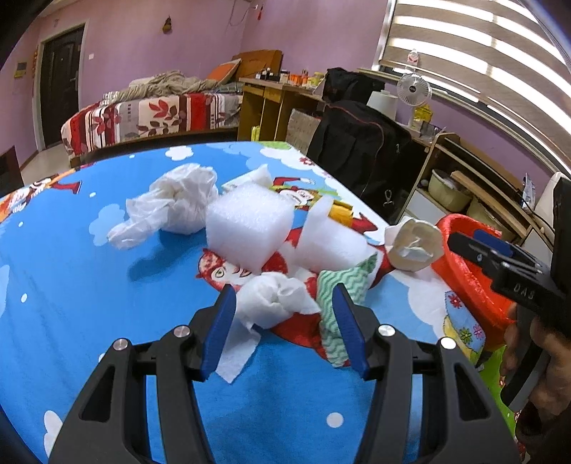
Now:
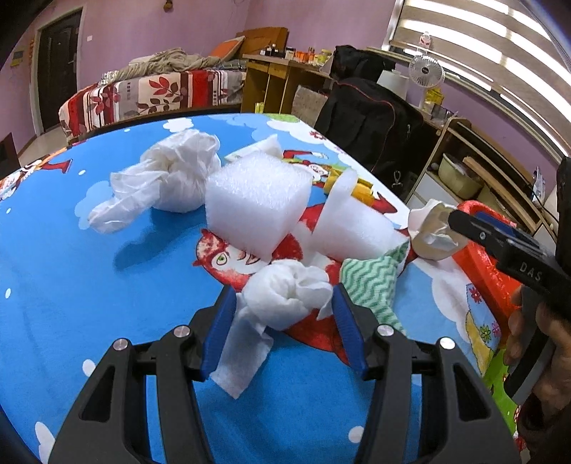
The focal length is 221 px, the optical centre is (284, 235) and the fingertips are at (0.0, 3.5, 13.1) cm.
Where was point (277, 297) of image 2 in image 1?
[263, 300]
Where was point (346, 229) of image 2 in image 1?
[322, 246]
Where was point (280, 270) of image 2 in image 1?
[267, 280]
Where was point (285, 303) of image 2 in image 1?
[269, 305]
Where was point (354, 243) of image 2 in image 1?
[330, 258]
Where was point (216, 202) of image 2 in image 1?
[214, 226]
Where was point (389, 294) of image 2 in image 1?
[357, 299]
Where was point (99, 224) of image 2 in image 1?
[117, 241]
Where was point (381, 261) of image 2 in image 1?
[350, 271]
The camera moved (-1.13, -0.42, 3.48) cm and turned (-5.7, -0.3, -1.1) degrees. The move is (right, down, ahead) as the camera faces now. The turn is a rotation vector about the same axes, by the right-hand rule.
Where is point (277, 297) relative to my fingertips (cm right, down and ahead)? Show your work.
Same point in image 1: (263, 300)
Lens distortion: too large to triangulate
Depth ≈ 11.1 cm
Right of the camera = (x − centre x) × depth ÷ focal length = (277 − 284) × 11.1 ÷ 221 = -0.4 cm
Down from the camera = (y − centre y) × depth ÷ focal length = (297 − 235) × 11.1 ÷ 221 = 3.1 cm
From the fingertips = (right, down, depth) − fingertips = (-0.4, 3.1, 11.1) − (0.0, 3.5, 13.1) = (-0.4, -0.4, -2.0) cm
Would closing now pinch that exact spot? yes
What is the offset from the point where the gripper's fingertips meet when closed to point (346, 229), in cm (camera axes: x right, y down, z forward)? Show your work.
Same point in image 1: (322, 246)
Lens distortion: small
Corrected for the turn = (322, 246) rotated by (5.7, 0.3, 1.1) degrees = (323, 225)
Parallax in x = 323 − 346 = -23 px
Pixels from centre = 323 − 284 = 39 px
Depth = (focal length × move right − pixels from centre × move ahead) ÷ parallax = (221 × (-1.13) − 39 × 3.48) ÷ (-23) = (-249.73 − 135.72) ÷ (-23) = -385.45 ÷ (-23) = 16.8 cm
Right of the camera ≈ 4.9 cm
Down from the camera ≈ -0.4 cm
From the fingertips = (right, down, depth) − fingertips = (4.9, -0.4, 16.8) − (0.0, 3.5, 13.1) = (4.9, -3.9, 3.7) cm
Would closing now pinch that exact spot? no
